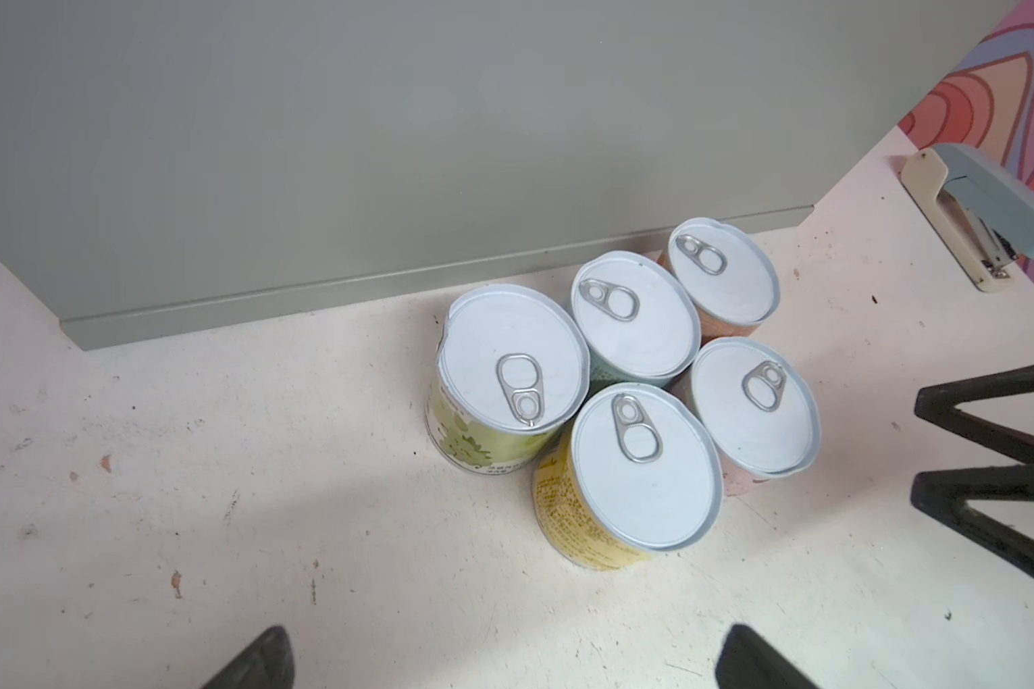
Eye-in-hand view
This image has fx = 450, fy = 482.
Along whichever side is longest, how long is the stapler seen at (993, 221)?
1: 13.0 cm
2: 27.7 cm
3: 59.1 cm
1
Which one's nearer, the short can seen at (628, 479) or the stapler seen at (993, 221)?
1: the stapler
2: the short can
2
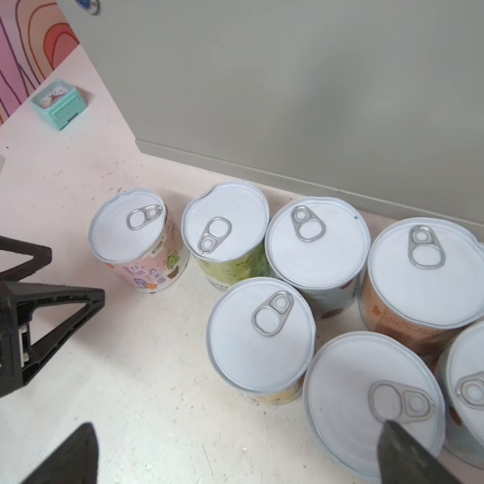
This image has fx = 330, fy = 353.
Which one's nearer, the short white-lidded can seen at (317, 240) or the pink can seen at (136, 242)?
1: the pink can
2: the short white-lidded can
2
